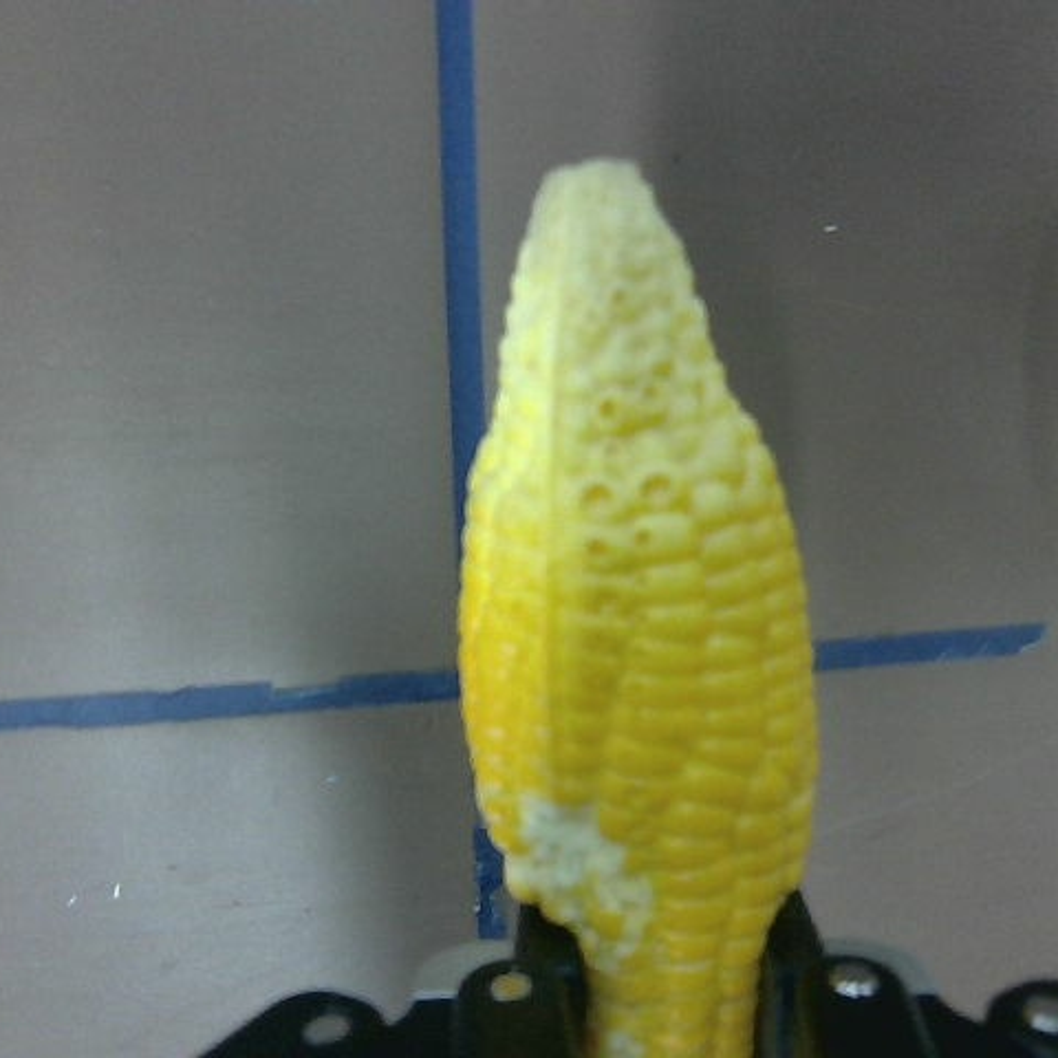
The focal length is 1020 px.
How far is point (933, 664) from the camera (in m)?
0.334
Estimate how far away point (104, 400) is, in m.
0.287
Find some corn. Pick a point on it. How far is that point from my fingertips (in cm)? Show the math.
Where the fingertips would meet: at (649, 899), depth ≈ 16.0 cm
Corn: at (640, 693), depth ≈ 12.4 cm
Ahead = object depth - fingertip depth = 12.4 - 16.0 = -3.6 cm
Right of the fingertips ≈ -0.4 cm
Down from the fingertips ≈ -3.8 cm
Total distance = √(ahead² + right² + down²) = √((-3.6)² + (-0.4)² + (-3.8)²) = 5.2 cm
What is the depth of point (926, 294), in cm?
31.2
